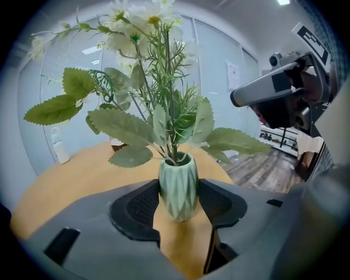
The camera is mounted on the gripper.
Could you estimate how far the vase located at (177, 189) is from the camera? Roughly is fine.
3 inches
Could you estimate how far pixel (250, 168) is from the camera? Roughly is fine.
44 inches
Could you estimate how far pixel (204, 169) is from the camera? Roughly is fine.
10 inches
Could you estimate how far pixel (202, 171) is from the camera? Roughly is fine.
9 inches
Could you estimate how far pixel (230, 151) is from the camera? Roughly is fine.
58 inches
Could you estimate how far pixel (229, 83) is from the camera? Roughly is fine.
40 inches
